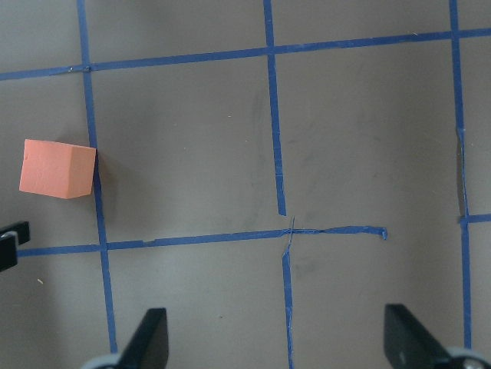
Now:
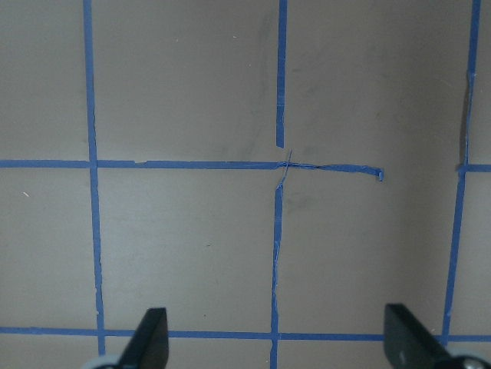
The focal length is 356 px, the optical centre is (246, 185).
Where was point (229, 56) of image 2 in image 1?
[225, 134]
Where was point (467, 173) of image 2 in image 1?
[469, 224]
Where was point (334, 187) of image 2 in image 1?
[339, 250]
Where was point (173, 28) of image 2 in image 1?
[171, 113]
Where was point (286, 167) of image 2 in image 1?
[290, 233]
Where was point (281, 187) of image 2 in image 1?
[287, 253]
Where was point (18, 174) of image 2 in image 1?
[32, 262]
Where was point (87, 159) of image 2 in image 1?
[98, 242]
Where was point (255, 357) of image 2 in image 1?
out of view
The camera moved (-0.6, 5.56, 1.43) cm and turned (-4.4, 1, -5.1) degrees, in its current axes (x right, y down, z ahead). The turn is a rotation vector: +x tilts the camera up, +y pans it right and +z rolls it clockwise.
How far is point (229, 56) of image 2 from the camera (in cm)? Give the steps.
Same point in image 1: (225, 134)
Lens distortion: small
Corrected for the turn = (225, 134) rotated by (4.4, -1, 5.1) degrees = (224, 104)
Parallax in y = 104 − 56 = 48 px
Pixels from centre = 104 − 185 = -81 px
Depth = (focal length × move down − pixels from centre × move ahead) ÷ parallax = (356 × 5.56 − (-81) × 1.43) ÷ 48 = (1979.36 − (-115.83)) ÷ 48 = 2095.19 ÷ 48 = 43.6 cm
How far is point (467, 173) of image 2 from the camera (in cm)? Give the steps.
Same point in image 1: (469, 224)
Lens distortion: small
Corrected for the turn = (469, 224) rotated by (4.4, -1, 5.1) degrees = (456, 215)
Parallax in y = 215 − 173 = 42 px
Pixels from centre = 215 − 185 = 30 px
Depth = (focal length × move down − pixels from centre × move ahead) ÷ parallax = (356 × 5.56 − 30 × 1.43) ÷ 42 = (1979.36 − 42.9) ÷ 42 = 1936.46 ÷ 42 = 46.1 cm
